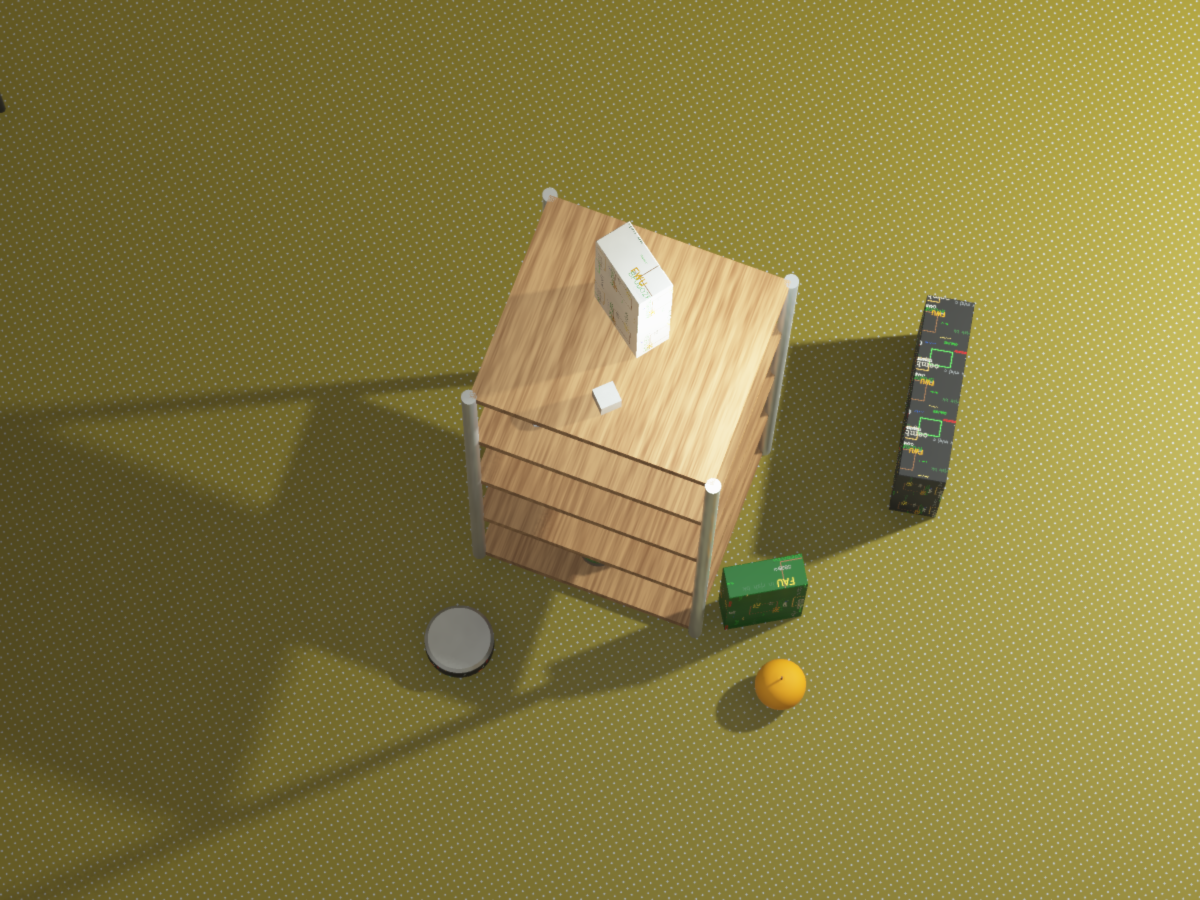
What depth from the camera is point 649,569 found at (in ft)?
17.222

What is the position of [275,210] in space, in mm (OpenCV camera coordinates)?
(-410, -303, 5558)

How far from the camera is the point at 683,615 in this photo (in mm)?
5402

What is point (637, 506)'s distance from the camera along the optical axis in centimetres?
510.1

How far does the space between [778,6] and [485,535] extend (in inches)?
31.43

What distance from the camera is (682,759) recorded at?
5.367 metres

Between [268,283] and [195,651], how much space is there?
0.482 metres

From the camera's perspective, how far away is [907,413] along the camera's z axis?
17.556ft

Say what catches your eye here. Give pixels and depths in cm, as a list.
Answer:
- can (459, 641): 537.0 cm

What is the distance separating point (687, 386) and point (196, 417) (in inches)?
35.71

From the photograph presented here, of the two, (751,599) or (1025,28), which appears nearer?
(751,599)

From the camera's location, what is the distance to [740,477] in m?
5.282

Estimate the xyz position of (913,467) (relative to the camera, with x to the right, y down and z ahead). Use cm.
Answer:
(37.8, 2.1, 530.6)

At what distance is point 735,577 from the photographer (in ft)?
17.278

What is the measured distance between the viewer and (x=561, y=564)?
5418 mm

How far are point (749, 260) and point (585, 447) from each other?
2.204ft
